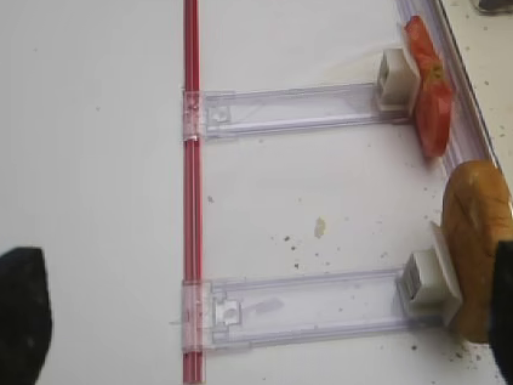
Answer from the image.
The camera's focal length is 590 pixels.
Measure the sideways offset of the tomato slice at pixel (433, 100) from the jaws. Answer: 3.9 in right
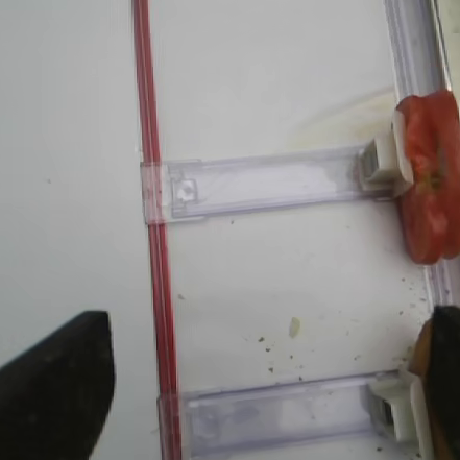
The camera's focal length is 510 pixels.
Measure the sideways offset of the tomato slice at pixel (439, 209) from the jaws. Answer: 3.5 in right
